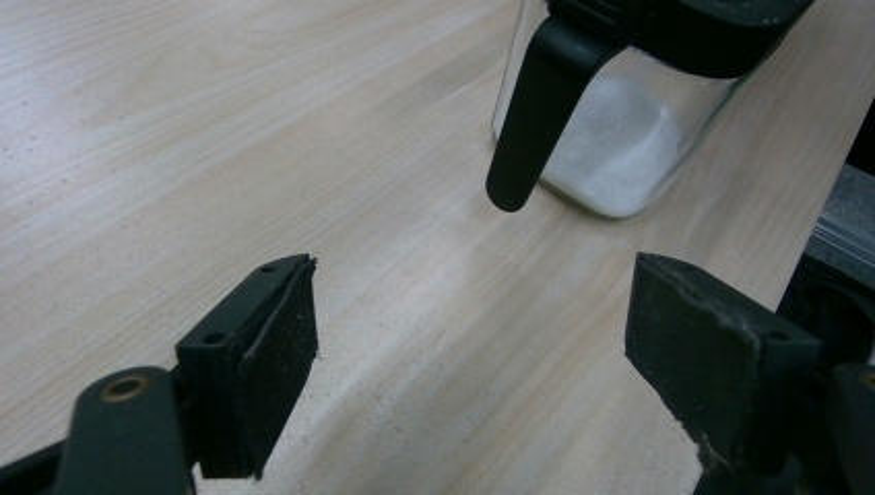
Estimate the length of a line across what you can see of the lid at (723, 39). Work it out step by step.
True span ≈ 3.6 cm
Edges: (638, 39), (781, 39)
Span in the image = 781 − 638 = 143 px
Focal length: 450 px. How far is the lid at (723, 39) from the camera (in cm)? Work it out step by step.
Depth = focal length × true span / span in the image = 450 × 3.6 / 143 = 11.3 cm
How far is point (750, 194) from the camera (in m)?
0.194
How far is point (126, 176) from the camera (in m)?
0.166
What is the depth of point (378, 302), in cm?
14.8
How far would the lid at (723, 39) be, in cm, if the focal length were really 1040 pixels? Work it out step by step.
Depth = focal length × true span / span in the image = 1040 × 3.6 / 143 = 26.2 cm
